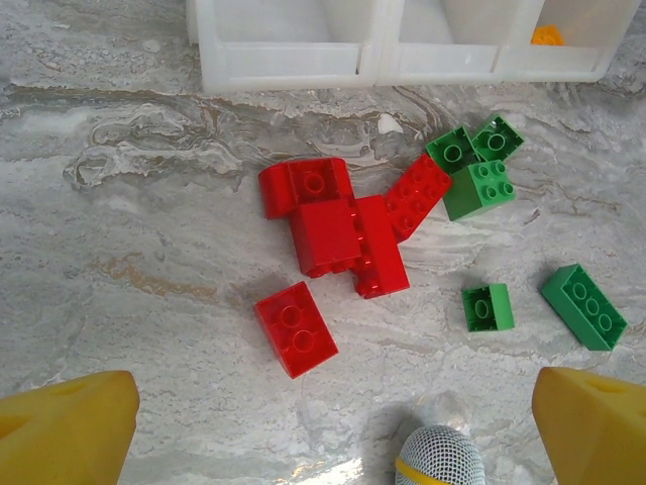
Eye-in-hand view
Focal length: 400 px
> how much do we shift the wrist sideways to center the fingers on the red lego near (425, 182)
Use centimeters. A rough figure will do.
right: 7
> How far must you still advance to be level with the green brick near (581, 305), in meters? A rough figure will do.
0.19
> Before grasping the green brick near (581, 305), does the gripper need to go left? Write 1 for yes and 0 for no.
0
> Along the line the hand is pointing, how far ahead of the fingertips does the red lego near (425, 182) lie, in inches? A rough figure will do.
8
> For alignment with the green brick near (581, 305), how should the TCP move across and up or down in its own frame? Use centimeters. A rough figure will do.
right: 20 / down: 10
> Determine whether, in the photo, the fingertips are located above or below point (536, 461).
above
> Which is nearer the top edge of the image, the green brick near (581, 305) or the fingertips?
the green brick near (581, 305)
